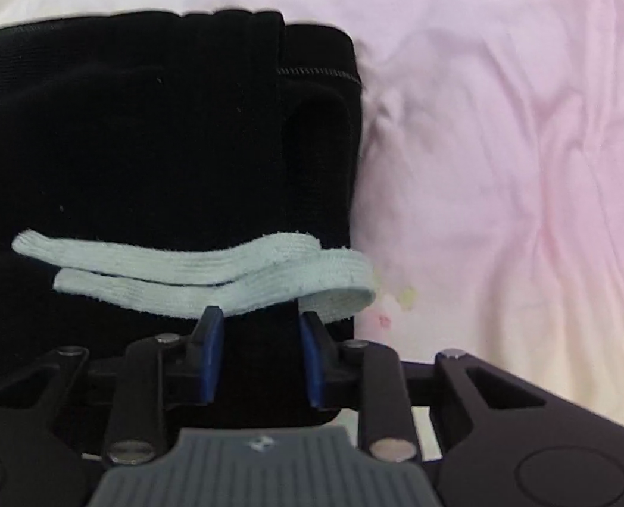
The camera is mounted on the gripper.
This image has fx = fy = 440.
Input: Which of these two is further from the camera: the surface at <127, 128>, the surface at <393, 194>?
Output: surface at <393, 194>
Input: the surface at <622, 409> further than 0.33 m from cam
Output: no
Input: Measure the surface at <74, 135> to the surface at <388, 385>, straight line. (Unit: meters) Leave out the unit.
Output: 0.146
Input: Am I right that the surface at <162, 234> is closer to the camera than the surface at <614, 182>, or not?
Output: yes
